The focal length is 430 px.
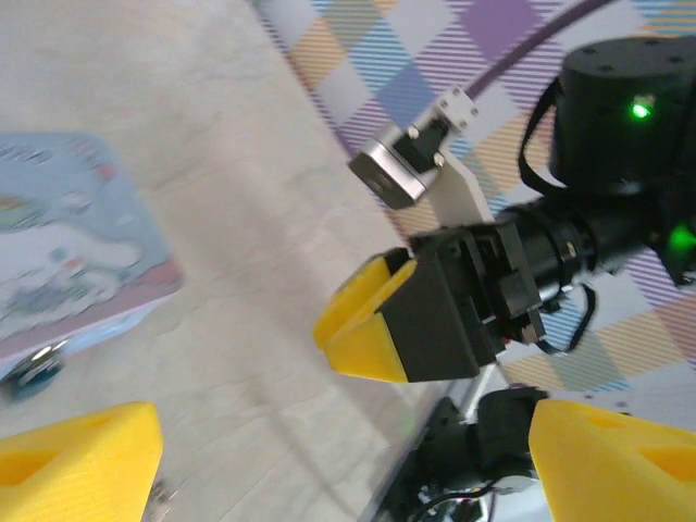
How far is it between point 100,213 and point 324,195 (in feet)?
1.232

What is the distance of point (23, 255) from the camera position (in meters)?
0.229

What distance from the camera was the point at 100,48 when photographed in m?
0.445

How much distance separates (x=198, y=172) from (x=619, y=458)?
459mm

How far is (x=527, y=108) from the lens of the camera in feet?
2.085

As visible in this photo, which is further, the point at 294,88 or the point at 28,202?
the point at 294,88

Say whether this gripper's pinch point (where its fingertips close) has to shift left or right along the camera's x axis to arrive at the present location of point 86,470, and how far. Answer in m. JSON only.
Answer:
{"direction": "left", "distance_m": 0.042}

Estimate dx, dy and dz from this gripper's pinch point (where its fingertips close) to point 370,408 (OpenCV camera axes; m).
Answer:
(0.031, 0.126, 0.380)

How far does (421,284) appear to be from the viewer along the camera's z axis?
0.189 m

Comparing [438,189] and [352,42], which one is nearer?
[438,189]

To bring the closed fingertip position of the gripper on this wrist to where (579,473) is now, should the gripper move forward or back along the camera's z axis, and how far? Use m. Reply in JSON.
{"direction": "back", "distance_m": 0.017}

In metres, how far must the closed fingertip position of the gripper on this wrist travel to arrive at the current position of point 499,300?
0.126

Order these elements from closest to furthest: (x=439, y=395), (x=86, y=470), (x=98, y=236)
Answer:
1. (x=86, y=470)
2. (x=98, y=236)
3. (x=439, y=395)

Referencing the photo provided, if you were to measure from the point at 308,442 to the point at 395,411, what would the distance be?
0.142 meters

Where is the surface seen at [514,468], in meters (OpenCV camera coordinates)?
(0.161, 0.191, 0.394)

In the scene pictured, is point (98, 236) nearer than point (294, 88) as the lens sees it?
Yes

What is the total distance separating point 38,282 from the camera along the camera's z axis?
0.228m

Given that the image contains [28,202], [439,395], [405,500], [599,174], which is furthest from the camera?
[439,395]

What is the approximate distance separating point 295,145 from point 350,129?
195 mm

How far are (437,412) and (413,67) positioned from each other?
0.537 m

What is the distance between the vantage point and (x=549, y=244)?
0.722ft

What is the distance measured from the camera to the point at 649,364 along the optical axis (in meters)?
0.647

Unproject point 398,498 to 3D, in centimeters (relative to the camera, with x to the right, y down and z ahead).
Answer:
(5.7, 23.8, 42.8)

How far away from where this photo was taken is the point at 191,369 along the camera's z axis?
13.69 inches

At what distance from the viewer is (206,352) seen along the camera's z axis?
36.4 centimetres

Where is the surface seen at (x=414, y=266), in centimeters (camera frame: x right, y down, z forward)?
(3.4, 0.2, 20.1)

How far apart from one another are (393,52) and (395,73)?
1.29 inches
